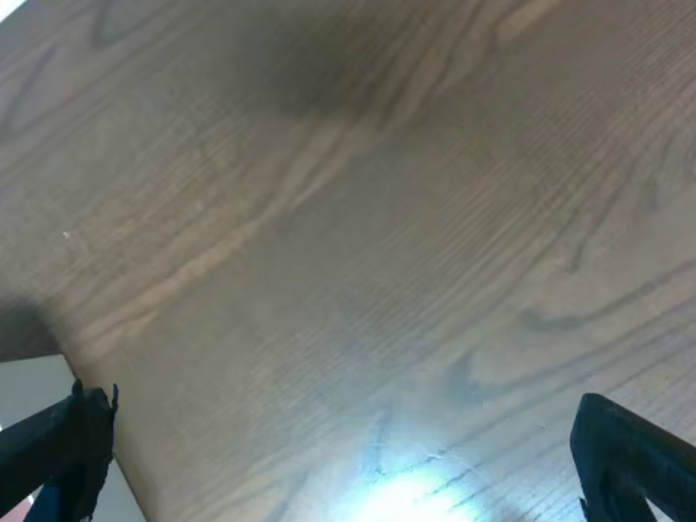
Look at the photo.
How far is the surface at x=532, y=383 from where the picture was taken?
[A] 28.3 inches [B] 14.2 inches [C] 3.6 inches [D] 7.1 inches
B
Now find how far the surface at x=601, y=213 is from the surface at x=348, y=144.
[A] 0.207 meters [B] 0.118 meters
A
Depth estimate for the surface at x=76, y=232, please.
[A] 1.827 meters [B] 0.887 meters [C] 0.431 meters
C
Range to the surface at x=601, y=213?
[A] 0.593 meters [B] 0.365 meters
B
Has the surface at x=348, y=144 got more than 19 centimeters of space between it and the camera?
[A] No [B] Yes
B
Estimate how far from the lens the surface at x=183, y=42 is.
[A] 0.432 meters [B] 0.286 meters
A
